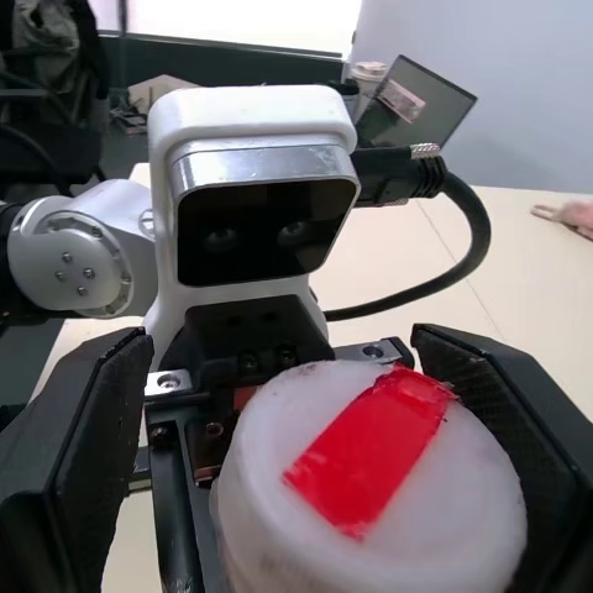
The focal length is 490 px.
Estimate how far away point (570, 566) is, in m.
0.063
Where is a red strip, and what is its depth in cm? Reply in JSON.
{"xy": [356, 463], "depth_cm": 6.7}
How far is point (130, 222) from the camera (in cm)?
21.5
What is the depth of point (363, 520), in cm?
6.4
